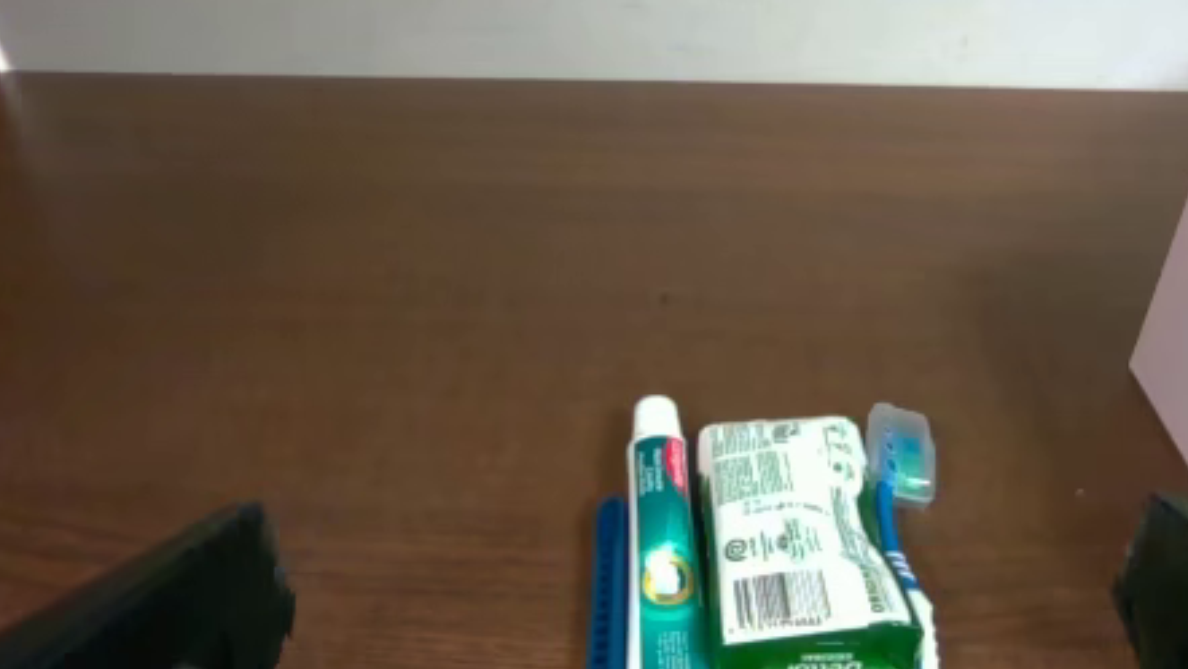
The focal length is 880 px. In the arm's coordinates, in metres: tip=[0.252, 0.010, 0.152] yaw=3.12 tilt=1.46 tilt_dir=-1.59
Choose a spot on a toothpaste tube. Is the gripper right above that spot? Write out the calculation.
Toothpaste tube: at (659, 560)
Where the gripper would land: below the image
Offset right in the image: about -0.015 m
Offset up in the image: about 0.109 m
Image right, in the arm's axes = (cos(yaw), sin(yaw)) = (cos(3.12), sin(3.12)) = (-1.000, 0.022)
Image up, in the arm's axes = (-sin(yaw), cos(yaw)) = (-0.022, -1.000)
Move = offset right * image right + offset up * image up = -0.015 * (-1.000, 0.022) + 0.109 * (-0.022, -1.000) = (0.013, -0.109) m
Goal = tip + move = (0.252, 0.010) + (0.013, -0.109) = (0.265, -0.099) m
Length of the move = sqrt(0.013^2 + (-0.109)^2) = 0.110 m
Lined up (within 0.02 m)? 0.110 >= 0.02, so no
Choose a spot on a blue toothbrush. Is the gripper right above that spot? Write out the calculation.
Blue toothbrush: at (904, 476)
Where the gripper would land: below the image
Offset right in the image: about 0.068 m
Offset up in the image: about 0.150 m
Image right, in the arm's axes = (cos(yaw), sin(yaw)) = (cos(3.12), sin(3.12)) = (-1.000, 0.022)
Image up, in the arm's axes = (-sin(yaw), cos(yaw)) = (-0.022, -1.000)
Move = offset right * image right + offset up * image up = 0.068 * (-1.000, 0.022) + 0.150 * (-0.022, -1.000) = (-0.071, -0.149) m
Goal = tip + move = (0.252, 0.010) + (-0.071, -0.149) = (0.181, -0.139) m
Length of the move = sqrt((-0.071)^2 + (-0.149)^2) = 0.165 m
Lined up (within 0.02 m)? 0.165 >= 0.02, so no
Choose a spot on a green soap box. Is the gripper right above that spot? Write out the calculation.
Green soap box: at (788, 560)
Where the gripper would land: below the image
Offset right in the image: about 0.023 m
Offset up in the image: about 0.099 m
Image right, in the arm's axes = (cos(yaw), sin(yaw)) = (cos(3.12), sin(3.12)) = (-1.000, 0.022)
Image up, in the arm's axes = (-sin(yaw), cos(yaw)) = (-0.022, -1.000)
Move = offset right * image right + offset up * image up = 0.023 * (-1.000, 0.022) + 0.099 * (-0.022, -1.000) = (-0.025, -0.098) m
Goal = tip + move = (0.252, 0.010) + (-0.025, -0.098) = (0.227, -0.088) m
Length of the move = sqrt((-0.025)^2 + (-0.098)^2) = 0.101 m
Lined up (within 0.02 m)? 0.101 >= 0.02, so no
